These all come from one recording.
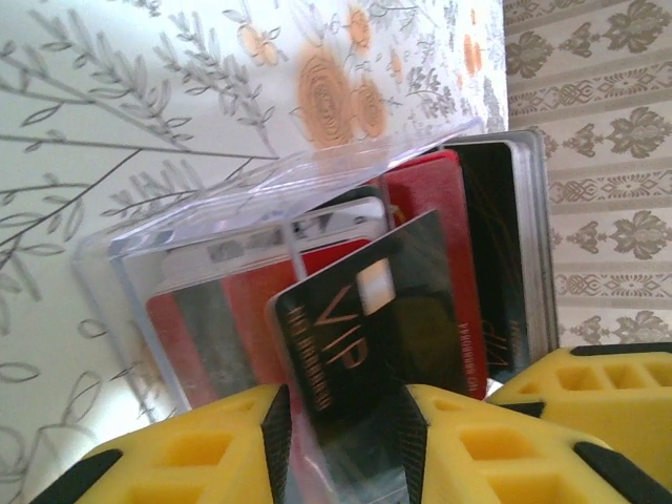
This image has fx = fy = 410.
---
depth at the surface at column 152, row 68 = 11 cm.
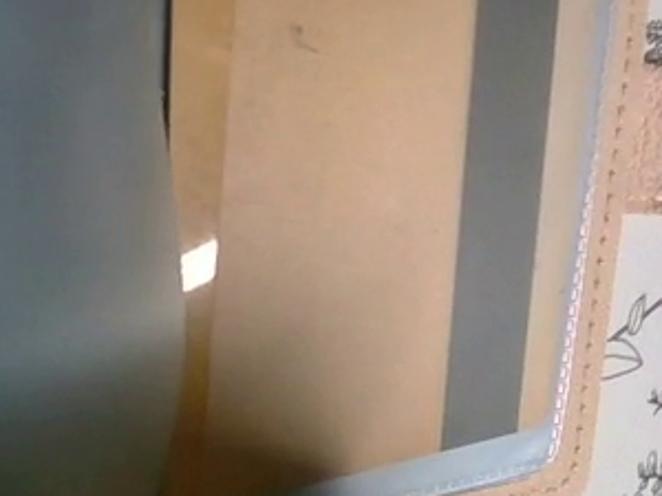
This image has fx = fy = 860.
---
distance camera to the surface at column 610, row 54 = 12 cm.
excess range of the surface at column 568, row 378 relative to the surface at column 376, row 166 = 2 cm.
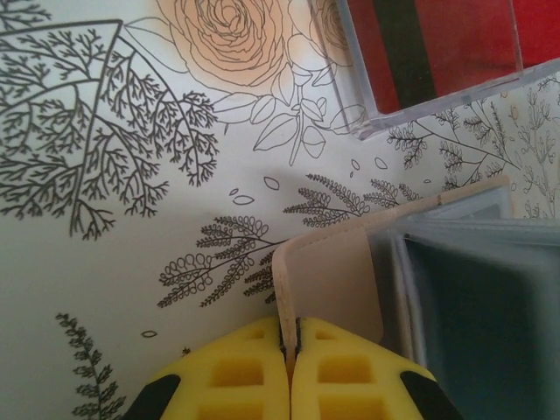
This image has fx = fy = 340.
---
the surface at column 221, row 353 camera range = 7 cm.
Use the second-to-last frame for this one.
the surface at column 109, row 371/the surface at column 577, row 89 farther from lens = The surface at column 577, row 89.
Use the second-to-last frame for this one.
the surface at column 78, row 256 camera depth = 8 cm.
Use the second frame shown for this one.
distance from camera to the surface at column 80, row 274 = 8 cm.
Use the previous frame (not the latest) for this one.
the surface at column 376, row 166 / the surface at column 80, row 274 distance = 3 cm.
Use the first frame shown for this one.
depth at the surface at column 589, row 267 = 60 cm.
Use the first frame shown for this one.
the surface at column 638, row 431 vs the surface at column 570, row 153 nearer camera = The surface at column 638, row 431.
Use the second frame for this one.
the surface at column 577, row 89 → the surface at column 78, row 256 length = 7 cm.
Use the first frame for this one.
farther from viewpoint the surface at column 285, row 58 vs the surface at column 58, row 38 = The surface at column 285, row 58.
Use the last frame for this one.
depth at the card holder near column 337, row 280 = 11 cm.
